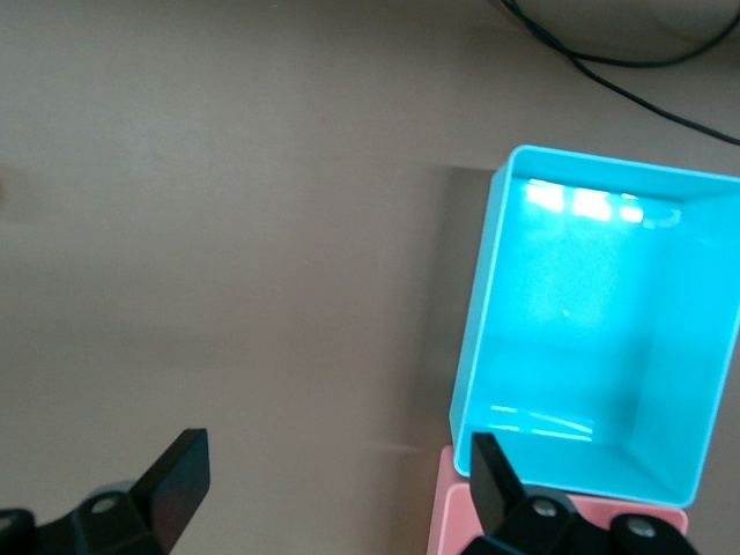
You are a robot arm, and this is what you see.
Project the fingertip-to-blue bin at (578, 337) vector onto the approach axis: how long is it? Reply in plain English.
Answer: To be level with the blue bin at (578, 337), the gripper must still advance 35.6 cm.
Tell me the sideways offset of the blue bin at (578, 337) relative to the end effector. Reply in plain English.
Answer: The arm's lateral step to align the jaws with the blue bin at (578, 337) is 25.7 cm to the right.
